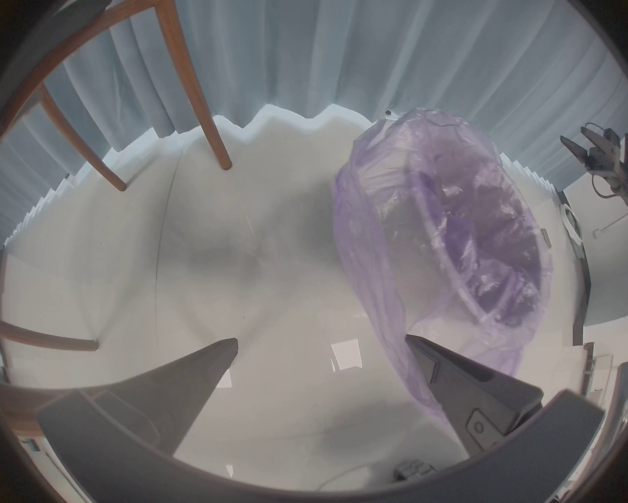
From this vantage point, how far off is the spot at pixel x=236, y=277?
I'd estimate 31.5 cm.
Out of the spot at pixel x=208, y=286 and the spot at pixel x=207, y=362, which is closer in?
It's the spot at pixel x=207, y=362.
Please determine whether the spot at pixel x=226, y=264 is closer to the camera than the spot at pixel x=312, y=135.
Yes
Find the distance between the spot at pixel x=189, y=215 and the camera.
About 33.9 cm from the camera.
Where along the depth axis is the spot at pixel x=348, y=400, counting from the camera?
It's about 26.3 cm away.
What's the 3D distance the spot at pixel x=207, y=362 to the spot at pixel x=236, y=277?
Roughly 27.0 cm.
